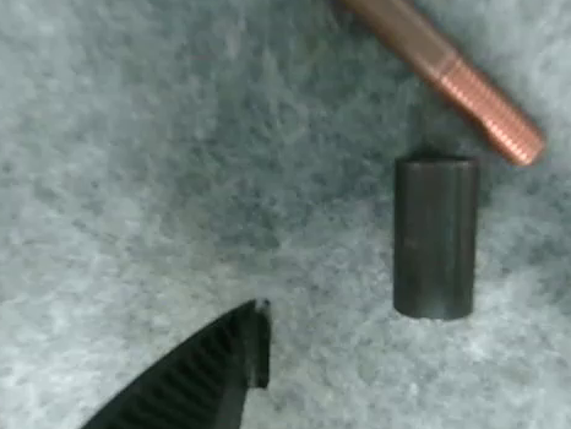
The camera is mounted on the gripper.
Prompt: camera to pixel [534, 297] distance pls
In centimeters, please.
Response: Roughly 12.6 cm.

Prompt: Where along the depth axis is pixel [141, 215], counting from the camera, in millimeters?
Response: Roughly 134 mm.

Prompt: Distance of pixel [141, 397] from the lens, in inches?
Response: Pixel [141, 397] sits about 3.7 in away.

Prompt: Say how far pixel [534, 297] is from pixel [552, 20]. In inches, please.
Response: Around 2.4 in, point to point.

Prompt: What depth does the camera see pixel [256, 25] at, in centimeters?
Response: It's about 12.2 cm away.

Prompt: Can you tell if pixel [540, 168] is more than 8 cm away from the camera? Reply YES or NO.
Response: YES

